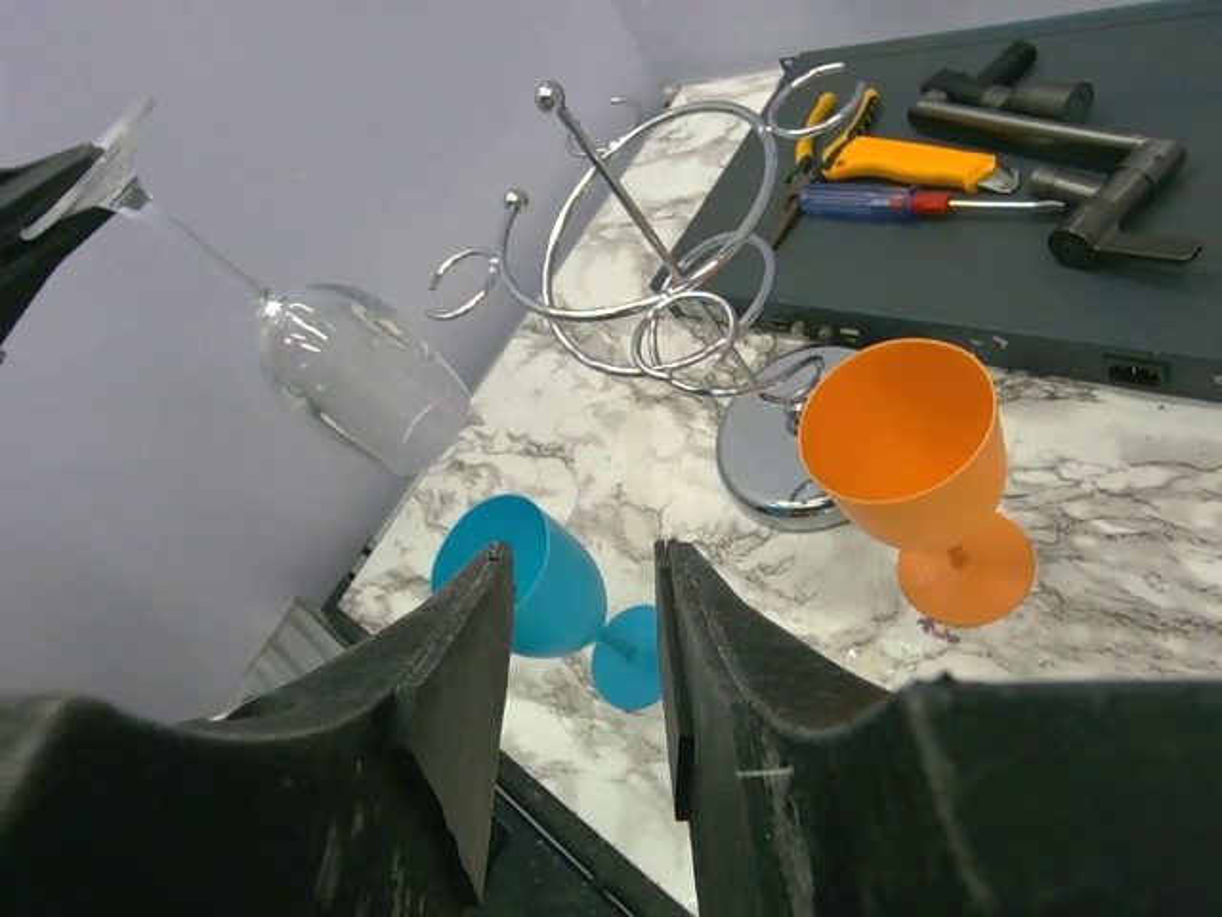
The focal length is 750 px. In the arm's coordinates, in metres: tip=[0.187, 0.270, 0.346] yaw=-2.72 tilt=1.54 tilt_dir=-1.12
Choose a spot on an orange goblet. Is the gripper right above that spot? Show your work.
Orange goblet: pixel (902, 438)
Where the gripper would land: (951, 848)
Error right in the image: about 0.045 m (measured parallel to the ground, though from here the point appears left of the landing spot)
Error up in the image: about 0.166 m
Image right, in the arm's axes = (cos(yaw), sin(yaw)) = (cos(-2.72), sin(-2.72)) = (-0.912, -0.409)
Image up, in the arm's axes = (-sin(yaw), cos(yaw)) = (0.409, -0.912)
Move = error right * image right + error up * image up = 0.045 * (-0.912, -0.409) + 0.166 * (0.409, -0.912) = (0.027, -0.170) m
New position = tip + move = (0.187, 0.270) + (0.027, -0.170) = (0.214, 0.100) m
Length of the move = sqrt(0.027^2 + (-0.170)^2) = 0.172 m
Lined up (within 0.02 m)? 0.172 >= 0.02, so no
